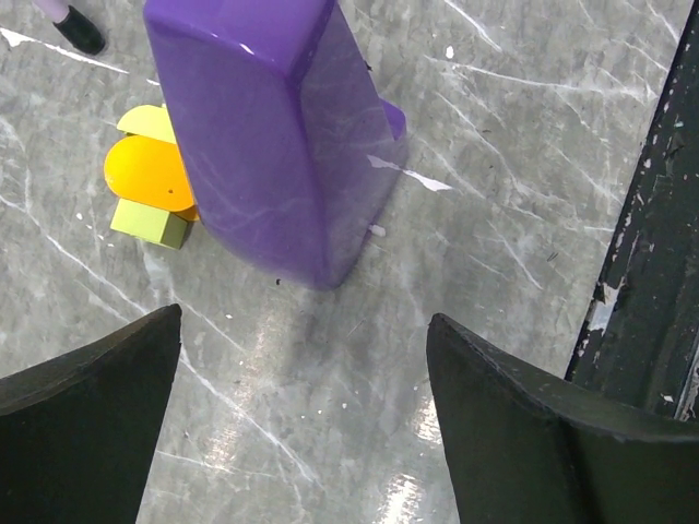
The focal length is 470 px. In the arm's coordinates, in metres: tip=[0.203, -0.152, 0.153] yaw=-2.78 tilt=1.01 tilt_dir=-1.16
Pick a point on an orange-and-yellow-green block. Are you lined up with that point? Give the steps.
Orange-and-yellow-green block: pixel (144, 168)
Spot straight below the gripper: (328, 321)
Gap right in the picture ~ -0.106 m
Gap up in the picture ~ 0.087 m
Picture right, in the arm's axes = (cos(yaw), sin(yaw)) = (cos(-2.78), sin(-2.78)) = (-0.935, -0.354)
Picture up, in the arm's axes = (-sin(yaw), cos(yaw)) = (0.354, -0.935)
Move = gap right * picture right + gap up * picture up = -0.106 * (-0.935, -0.354) + 0.087 * (0.354, -0.935) = (0.130, -0.044) m
New position = tip + move = (0.203, -0.152) + (0.130, -0.044) = (0.333, -0.196) m
Distance to move = sqrt(0.130**2 + (-0.044)**2) = 0.137 m
Lined up (within 0.02 m)? 0.137 >= 0.02, so no
